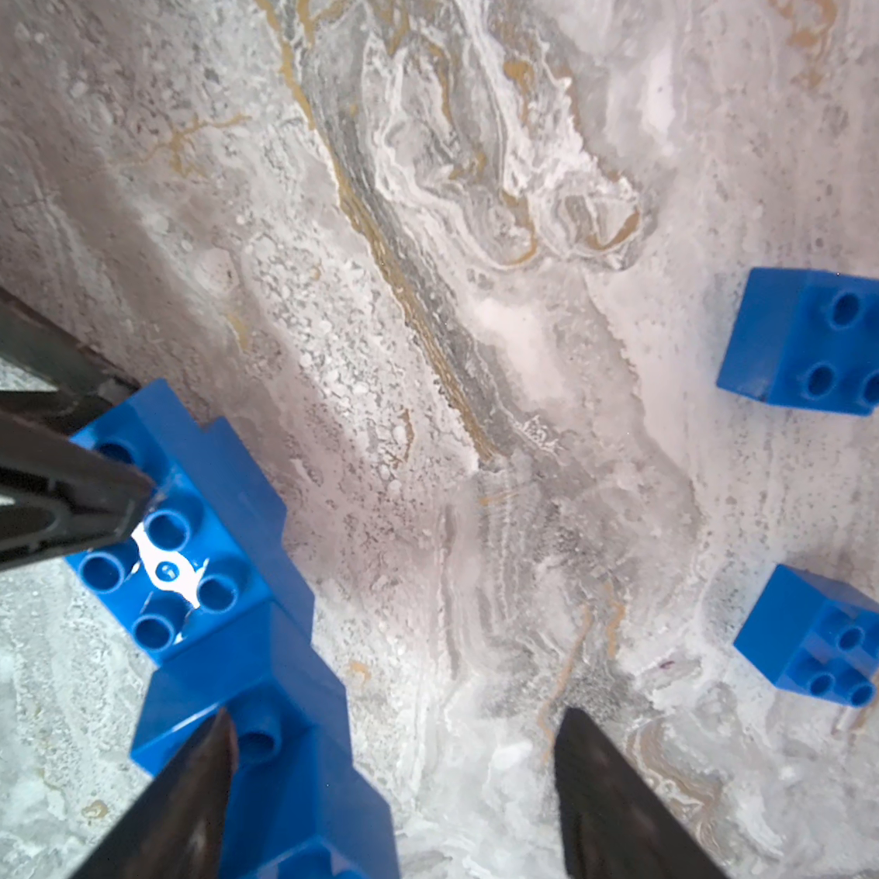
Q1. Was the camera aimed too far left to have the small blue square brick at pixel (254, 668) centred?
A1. no

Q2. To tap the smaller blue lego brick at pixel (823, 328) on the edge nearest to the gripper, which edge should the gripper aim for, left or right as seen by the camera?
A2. left

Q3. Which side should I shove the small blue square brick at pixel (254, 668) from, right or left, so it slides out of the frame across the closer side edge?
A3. right

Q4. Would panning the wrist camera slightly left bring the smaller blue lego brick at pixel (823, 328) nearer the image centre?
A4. no

